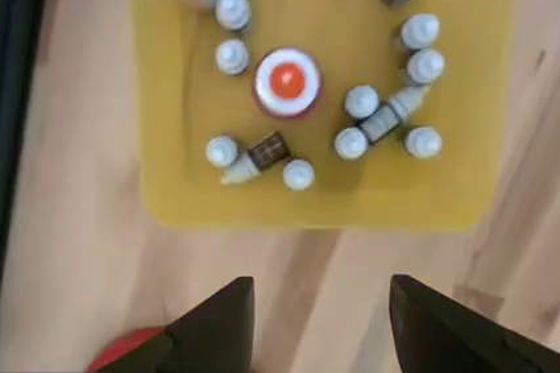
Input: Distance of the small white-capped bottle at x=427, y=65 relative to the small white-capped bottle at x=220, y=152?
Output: 12.1 cm
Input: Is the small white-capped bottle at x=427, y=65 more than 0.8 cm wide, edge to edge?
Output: Yes
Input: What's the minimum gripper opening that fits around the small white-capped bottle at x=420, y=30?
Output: 2.0 cm
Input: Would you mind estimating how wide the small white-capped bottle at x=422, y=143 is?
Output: 1.8 cm
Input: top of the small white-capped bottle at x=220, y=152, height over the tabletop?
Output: 4.6 cm
